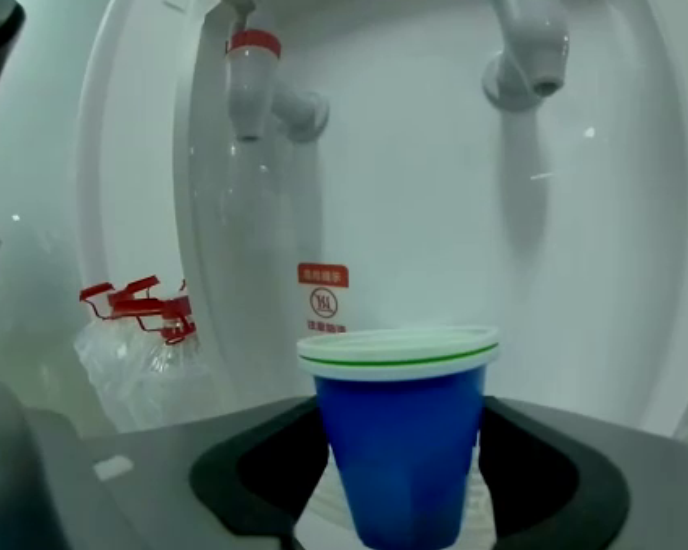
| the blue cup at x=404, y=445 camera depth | 6.5cm |
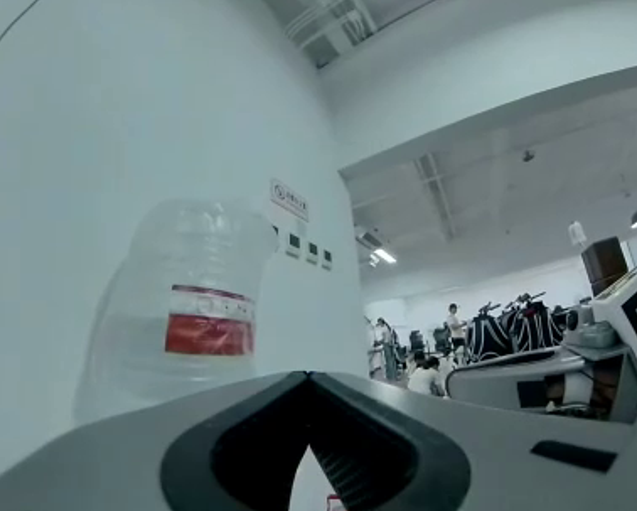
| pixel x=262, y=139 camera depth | 102.6cm |
